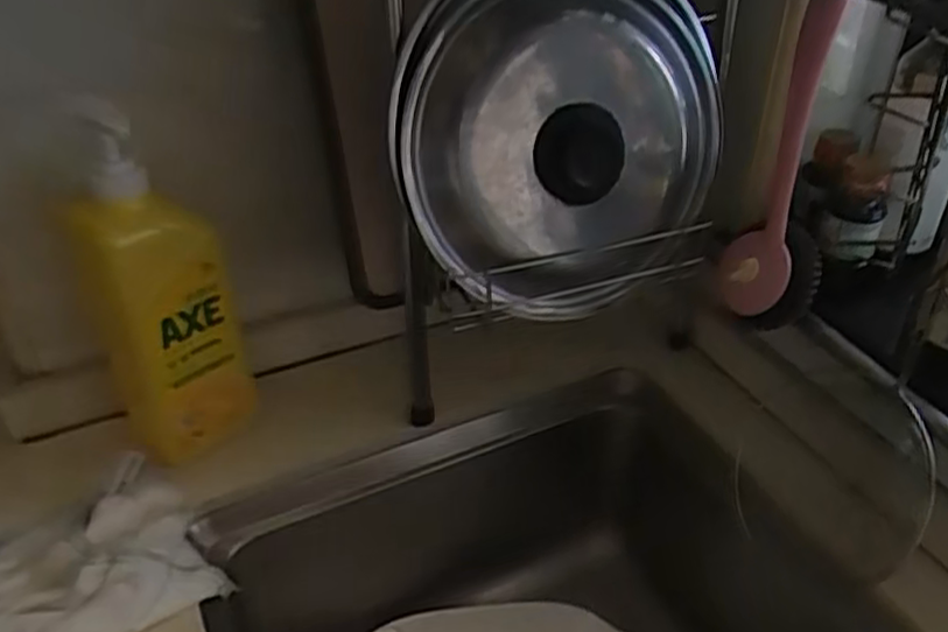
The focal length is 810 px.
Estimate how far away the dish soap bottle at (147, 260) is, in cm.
59.5
